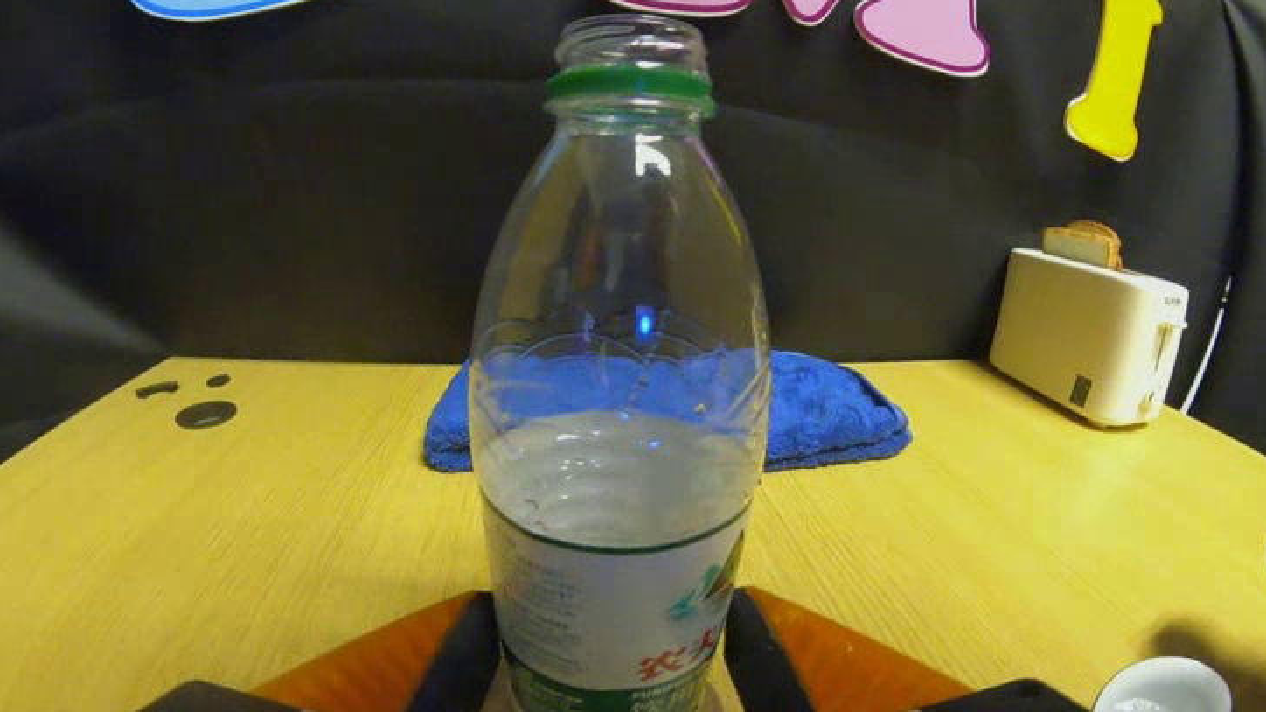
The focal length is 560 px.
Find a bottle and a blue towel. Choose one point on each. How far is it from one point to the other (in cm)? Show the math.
Bottle: pixel (618, 366), depth ~ 8.9 cm
Blue towel: pixel (834, 424), depth ~ 35.0 cm
Offset in the image plane ~ 15.9 cm
Depth offset = 35.0 - 8.9 = 26.1 cm
Distance = sqrt(offset in the image plane**2 + depth offset**2) = sqrt(15.9**2 + 26.1**2) = 30.6 cm
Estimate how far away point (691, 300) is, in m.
0.091
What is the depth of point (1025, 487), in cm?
30.4
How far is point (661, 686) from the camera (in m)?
0.110
